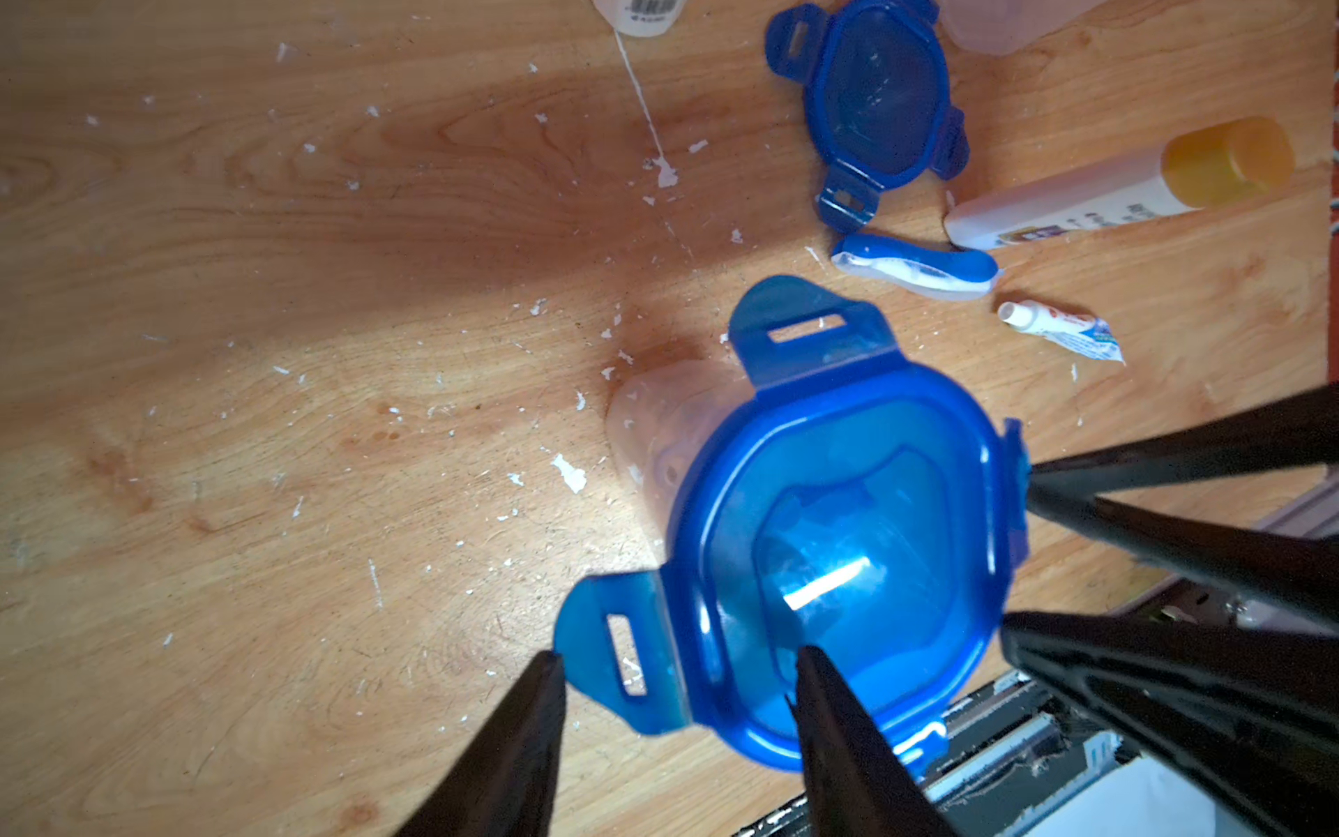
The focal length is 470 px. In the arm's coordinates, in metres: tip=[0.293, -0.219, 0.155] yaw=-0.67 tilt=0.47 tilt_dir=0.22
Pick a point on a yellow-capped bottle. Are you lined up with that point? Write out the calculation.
Yellow-capped bottle: at (1220, 164)
Where the gripper would land: (677, 670)
Gap right in the picture ≈ 0.208 m
Gap up in the picture ≈ 0.120 m
Picture right, in the arm's axes = (cos(yaw), sin(yaw)) = (cos(-0.67), sin(-0.67)) = (0.784, -0.621)
Picture up, in the arm's axes = (-sin(yaw), cos(yaw)) = (0.621, 0.784)
Move = gap right × picture right + gap up × picture up = 0.208 × (0.784, -0.621) + 0.120 × (0.621, 0.784) = (0.238, -0.035) m
Target = tip + move = (0.293, -0.219) + (0.238, -0.035) = (0.531, -0.254) m
Distance to move = √(0.238² + (-0.035)²) = 0.241 m
Lined up (within 0.02 m)? 0.241 ≥ 0.02, so no
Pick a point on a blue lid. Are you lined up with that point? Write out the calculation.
Blue lid: at (862, 56)
Where the gripper would land: (677, 670)
Gap right in the picture ≈ 0.138 m
Gap up in the picture ≈ 0.196 m
Picture right, in the arm's axes = (cos(yaw), sin(yaw)) = (cos(-0.67), sin(-0.67)) = (0.784, -0.621)
Picture up, in the arm's axes = (-sin(yaw), cos(yaw)) = (0.621, 0.784)
Move = gap right × picture right + gap up × picture up = 0.138 × (0.784, -0.621) + 0.196 × (0.621, 0.784) = (0.230, 0.068) m
Target = tip + move = (0.293, -0.219) + (0.230, 0.068) = (0.523, -0.151) m
Distance to move = √(0.230² + 0.068²) = 0.240 m
Lined up (within 0.02 m)? 0.240 ≥ 0.02, so no
